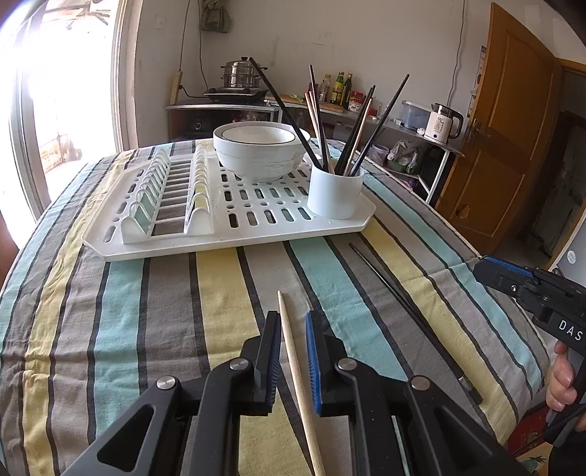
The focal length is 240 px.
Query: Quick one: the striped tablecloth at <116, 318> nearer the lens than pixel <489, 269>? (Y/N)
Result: N
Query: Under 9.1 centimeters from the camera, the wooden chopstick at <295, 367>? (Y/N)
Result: N
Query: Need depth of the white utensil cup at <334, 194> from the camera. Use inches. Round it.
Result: About 11 inches from the camera.
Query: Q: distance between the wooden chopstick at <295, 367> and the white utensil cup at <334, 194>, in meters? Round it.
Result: Roughly 0.20 meters in a straight line.
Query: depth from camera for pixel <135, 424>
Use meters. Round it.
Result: I'd estimate 0.04 meters.
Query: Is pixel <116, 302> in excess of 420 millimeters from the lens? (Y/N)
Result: N
